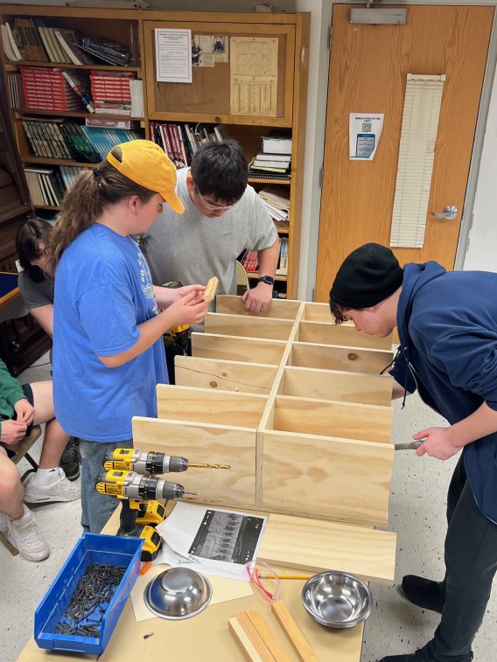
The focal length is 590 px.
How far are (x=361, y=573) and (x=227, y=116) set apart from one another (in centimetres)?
304

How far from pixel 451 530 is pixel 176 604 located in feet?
2.87

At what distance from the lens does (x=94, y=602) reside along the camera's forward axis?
135 cm

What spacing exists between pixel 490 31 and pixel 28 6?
2.83 meters

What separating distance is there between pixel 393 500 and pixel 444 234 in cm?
205

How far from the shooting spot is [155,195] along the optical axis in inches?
68.0

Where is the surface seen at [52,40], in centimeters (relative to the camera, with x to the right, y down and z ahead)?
(-124, -184, 390)

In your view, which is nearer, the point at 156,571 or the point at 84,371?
the point at 156,571

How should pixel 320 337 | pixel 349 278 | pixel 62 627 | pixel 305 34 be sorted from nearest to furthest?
pixel 62 627, pixel 349 278, pixel 320 337, pixel 305 34

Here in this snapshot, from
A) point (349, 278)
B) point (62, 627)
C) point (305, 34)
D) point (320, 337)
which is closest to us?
point (62, 627)

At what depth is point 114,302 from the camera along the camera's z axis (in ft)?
5.35

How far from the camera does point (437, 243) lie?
414 cm

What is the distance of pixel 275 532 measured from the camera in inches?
61.2

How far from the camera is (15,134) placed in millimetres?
4176

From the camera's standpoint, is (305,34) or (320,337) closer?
(320,337)

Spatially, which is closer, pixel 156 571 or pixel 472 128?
pixel 156 571

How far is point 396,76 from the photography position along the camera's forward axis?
3790 millimetres

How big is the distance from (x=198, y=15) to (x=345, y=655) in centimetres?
348

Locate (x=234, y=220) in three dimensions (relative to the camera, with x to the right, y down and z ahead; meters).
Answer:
(-0.06, -0.44, 2.40)

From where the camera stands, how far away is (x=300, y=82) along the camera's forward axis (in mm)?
3601

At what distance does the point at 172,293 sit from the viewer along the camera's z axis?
2.12 meters

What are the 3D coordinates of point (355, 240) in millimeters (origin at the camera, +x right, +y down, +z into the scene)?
(763, -644, 4220)

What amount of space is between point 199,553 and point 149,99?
122 inches
